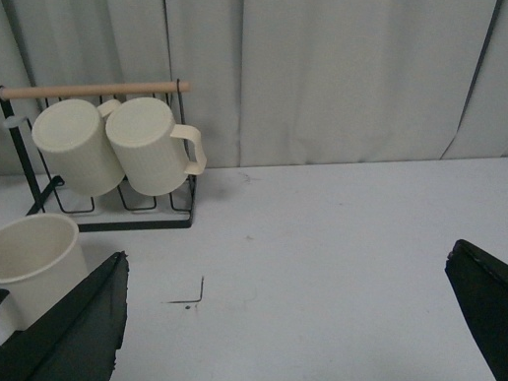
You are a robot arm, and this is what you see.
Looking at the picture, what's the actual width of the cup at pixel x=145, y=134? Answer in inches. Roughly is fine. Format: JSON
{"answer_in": 3}
